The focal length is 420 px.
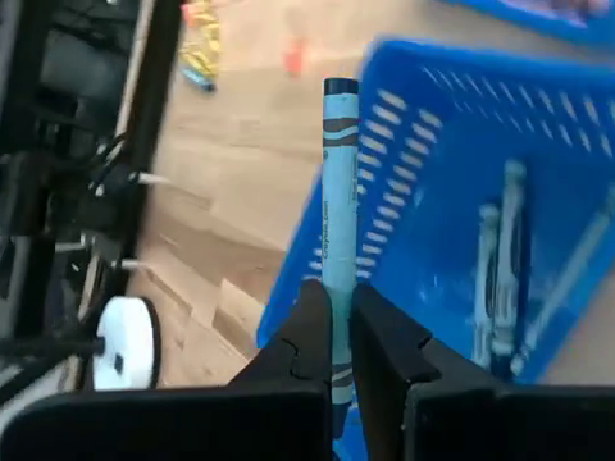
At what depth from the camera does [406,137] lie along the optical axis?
19.3cm

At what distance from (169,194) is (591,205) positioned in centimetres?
39.7

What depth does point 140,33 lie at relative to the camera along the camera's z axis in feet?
1.930

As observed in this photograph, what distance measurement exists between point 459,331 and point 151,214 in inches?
15.71

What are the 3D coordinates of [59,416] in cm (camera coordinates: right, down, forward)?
(-2.1, 1.5, 3.4)

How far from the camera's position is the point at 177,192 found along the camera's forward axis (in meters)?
0.440

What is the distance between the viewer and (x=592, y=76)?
0.107m

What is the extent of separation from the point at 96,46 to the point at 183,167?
3.208m

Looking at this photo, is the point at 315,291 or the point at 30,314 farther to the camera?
the point at 30,314

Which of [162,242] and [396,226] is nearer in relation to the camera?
[396,226]

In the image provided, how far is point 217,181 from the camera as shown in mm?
377

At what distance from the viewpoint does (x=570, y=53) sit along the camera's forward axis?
0.165 m

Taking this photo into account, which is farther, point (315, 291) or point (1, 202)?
point (1, 202)

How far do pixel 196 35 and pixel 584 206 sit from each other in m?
0.422

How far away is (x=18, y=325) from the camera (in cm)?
81.6

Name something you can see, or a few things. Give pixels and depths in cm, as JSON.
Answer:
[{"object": "teal-blue crayon", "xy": [337, 219], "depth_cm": 9.8}, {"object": "blue basket", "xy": [609, 95], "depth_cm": 10.8}]

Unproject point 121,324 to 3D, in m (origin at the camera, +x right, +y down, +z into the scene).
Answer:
(-0.197, 0.099, 0.438)

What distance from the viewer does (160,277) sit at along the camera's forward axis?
44.4cm
